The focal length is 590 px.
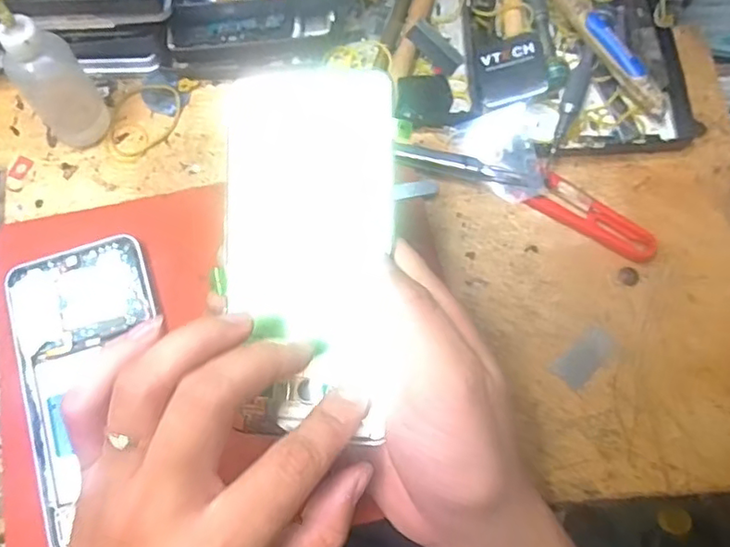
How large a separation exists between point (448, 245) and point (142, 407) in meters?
0.209

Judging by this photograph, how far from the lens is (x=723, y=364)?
335mm

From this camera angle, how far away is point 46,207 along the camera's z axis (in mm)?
346

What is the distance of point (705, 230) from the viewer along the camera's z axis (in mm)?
357

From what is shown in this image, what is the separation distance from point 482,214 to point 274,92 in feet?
0.506

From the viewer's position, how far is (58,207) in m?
0.346

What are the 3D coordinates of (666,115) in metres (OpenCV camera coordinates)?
(0.180, -0.095, 0.370)

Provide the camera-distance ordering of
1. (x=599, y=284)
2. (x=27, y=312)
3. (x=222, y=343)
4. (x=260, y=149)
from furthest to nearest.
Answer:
(x=599, y=284), (x=27, y=312), (x=260, y=149), (x=222, y=343)

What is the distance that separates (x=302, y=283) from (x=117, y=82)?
21.1cm

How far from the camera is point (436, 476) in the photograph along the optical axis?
215 mm

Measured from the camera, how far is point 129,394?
192mm

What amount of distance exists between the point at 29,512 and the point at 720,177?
42.7cm

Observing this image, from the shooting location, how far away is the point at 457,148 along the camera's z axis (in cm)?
36.9

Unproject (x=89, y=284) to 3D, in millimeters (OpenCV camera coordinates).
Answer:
(-156, 6, 321)

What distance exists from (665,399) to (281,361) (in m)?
0.228

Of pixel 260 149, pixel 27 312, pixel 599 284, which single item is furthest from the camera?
pixel 599 284

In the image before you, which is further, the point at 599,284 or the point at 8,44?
the point at 599,284

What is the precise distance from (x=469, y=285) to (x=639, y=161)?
131 mm

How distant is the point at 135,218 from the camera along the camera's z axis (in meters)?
0.339

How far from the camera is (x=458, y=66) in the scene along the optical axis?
37.6cm

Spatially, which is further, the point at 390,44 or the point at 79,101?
the point at 390,44

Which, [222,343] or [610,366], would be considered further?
[610,366]

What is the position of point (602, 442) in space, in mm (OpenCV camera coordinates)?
(125, 89, 322)
